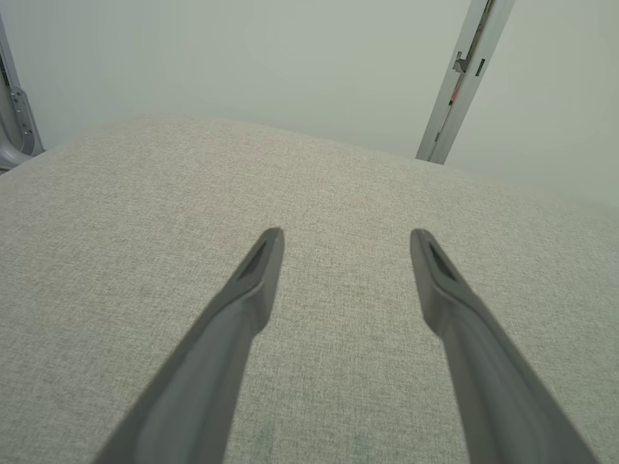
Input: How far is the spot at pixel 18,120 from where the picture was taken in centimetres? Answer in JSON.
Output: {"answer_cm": 80.0}
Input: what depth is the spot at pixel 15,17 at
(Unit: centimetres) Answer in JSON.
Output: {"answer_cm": 67.2}
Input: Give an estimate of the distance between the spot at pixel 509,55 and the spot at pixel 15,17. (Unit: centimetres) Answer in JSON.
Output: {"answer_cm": 106.2}
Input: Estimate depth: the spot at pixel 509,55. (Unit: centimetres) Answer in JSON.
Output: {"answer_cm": 59.7}
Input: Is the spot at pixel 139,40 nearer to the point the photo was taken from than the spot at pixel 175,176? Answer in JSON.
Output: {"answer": false}
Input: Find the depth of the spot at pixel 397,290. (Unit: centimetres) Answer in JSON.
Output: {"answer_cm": 23.5}
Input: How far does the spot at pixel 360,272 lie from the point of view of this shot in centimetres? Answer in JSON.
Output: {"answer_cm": 24.4}
